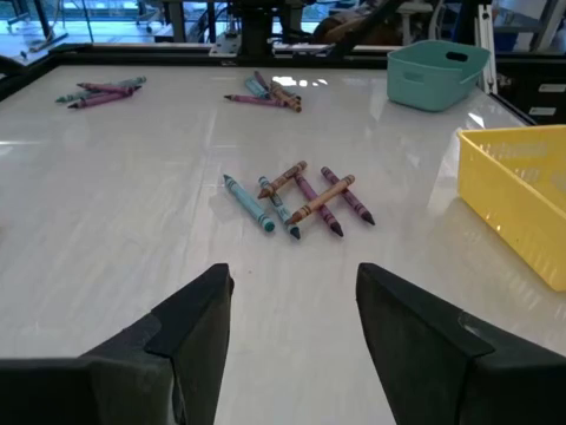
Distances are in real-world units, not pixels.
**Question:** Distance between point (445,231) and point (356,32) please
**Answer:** approximately 50.9 cm

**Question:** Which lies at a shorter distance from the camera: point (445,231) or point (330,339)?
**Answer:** point (330,339)

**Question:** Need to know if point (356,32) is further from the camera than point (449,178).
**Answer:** yes

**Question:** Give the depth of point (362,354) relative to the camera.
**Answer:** approximately 23.3 cm

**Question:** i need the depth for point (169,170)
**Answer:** approximately 40.3 cm

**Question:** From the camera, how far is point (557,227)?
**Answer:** approximately 26.3 cm

